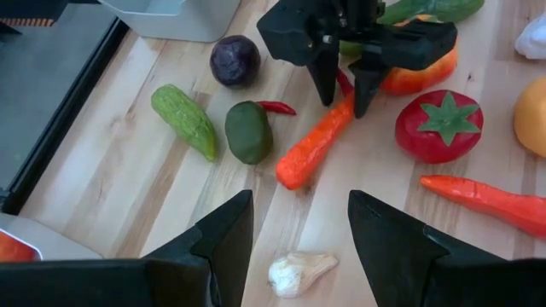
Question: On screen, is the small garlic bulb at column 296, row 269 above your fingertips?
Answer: No

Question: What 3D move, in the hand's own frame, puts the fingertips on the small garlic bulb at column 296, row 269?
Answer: 0.8 cm to the right, 12.0 cm down and 9.7 cm forward

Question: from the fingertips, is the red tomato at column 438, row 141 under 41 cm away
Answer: Yes

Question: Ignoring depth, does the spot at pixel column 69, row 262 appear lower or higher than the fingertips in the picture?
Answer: Lower

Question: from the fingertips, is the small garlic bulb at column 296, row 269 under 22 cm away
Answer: Yes

